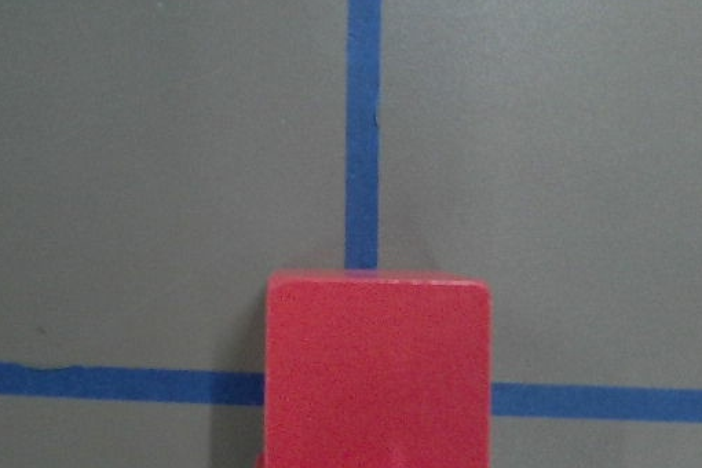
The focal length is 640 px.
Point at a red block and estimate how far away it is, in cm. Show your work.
Position in the image: (377, 412)
Edges: (266, 382), (489, 386)
Span in pixels = √((489 - 266)² + (386 - 382)²) = 223 px
Physical span ≈ 5.1 cm
Distance = focal length · physical span / span in pixels = 640 · 5.1 / 223 = 14.6 cm
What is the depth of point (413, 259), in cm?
19.3
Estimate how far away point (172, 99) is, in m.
0.195
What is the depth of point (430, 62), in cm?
19.4
